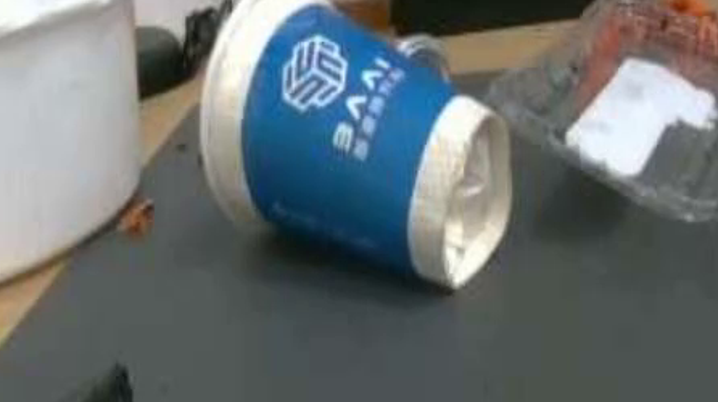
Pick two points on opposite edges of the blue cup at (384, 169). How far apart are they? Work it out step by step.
Actual size: about 13.6 cm
Edges: (210, 61), (501, 241)
Apparent size = sqrt((501 - 210)^2 + (241 - 61)^2) = 342 px
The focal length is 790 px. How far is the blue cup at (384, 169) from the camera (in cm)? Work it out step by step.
Distance from the camera = focal length * actual size / apparent size = 790 * 13.6 / 342 = 31.4 cm
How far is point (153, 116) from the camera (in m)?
0.585
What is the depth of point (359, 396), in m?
0.267
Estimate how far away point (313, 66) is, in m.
0.317
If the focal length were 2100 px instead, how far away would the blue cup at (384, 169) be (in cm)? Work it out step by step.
Distance from the camera = focal length * actual size / apparent size = 2100 * 13.6 / 342 = 83.5 cm
